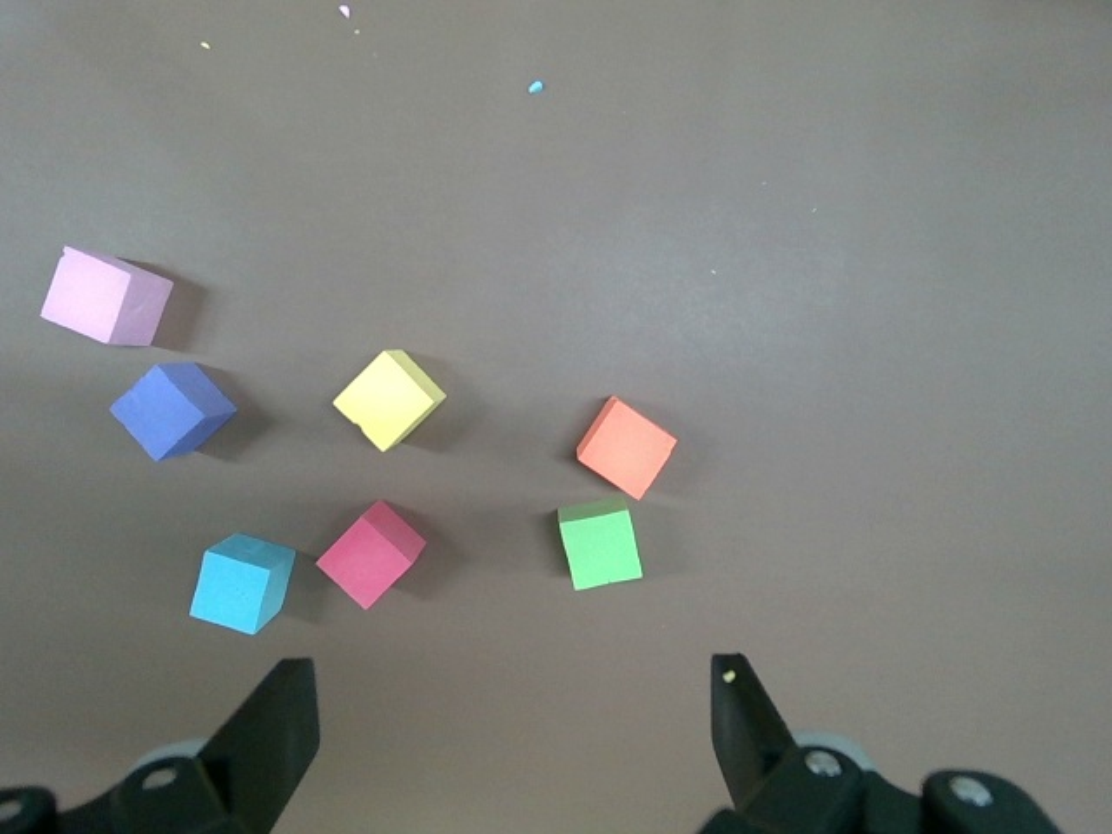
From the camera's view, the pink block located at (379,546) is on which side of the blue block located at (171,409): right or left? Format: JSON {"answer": "right"}
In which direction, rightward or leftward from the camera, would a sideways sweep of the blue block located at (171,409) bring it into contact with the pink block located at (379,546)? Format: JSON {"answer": "rightward"}
